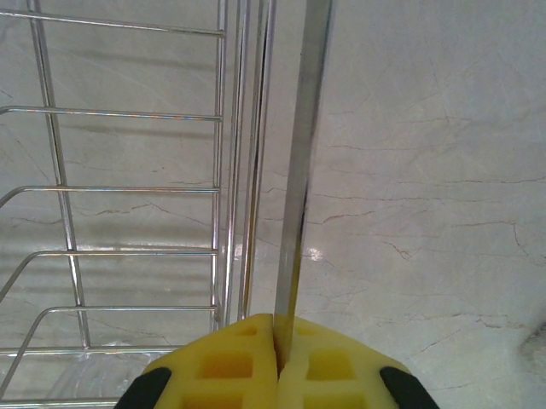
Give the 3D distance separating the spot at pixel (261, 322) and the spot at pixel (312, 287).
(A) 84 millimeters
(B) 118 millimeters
B
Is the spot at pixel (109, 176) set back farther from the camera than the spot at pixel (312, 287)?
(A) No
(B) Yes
A
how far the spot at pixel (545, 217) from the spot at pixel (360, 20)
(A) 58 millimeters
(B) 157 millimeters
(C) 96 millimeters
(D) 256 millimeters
B
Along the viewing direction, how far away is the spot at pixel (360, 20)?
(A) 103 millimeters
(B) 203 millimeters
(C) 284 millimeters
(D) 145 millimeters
D
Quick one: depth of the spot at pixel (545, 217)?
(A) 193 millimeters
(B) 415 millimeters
A
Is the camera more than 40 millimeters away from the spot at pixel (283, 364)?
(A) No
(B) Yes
B
